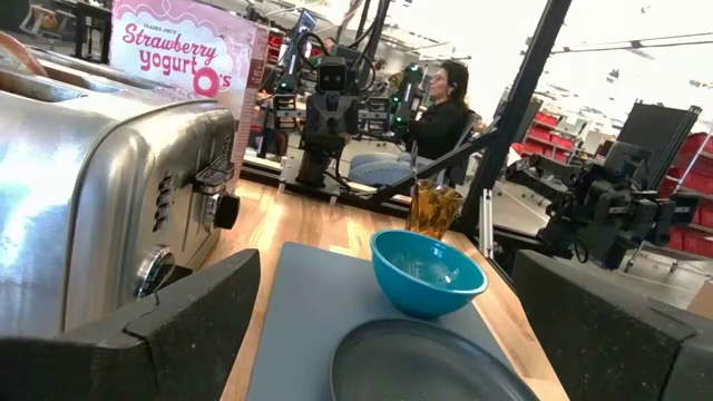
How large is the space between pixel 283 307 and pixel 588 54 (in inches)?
212.14

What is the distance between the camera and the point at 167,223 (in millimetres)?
274

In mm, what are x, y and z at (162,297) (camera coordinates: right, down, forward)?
(-40, 19, 73)

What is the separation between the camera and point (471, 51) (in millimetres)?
4619

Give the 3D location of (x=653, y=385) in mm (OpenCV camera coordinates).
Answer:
(52, 32, 63)

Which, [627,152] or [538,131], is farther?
[538,131]

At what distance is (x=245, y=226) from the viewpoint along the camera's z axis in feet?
1.79

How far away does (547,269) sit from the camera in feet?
0.29

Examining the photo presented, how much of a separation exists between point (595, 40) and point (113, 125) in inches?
217.12

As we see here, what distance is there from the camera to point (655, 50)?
4.09 m

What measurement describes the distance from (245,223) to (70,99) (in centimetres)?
34.3

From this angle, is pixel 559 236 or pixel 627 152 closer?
pixel 627 152

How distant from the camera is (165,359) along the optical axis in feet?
0.21

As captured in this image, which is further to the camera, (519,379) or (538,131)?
(538,131)

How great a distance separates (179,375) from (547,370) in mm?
472

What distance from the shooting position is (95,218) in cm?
20.3

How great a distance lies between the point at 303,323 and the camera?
0.38 metres
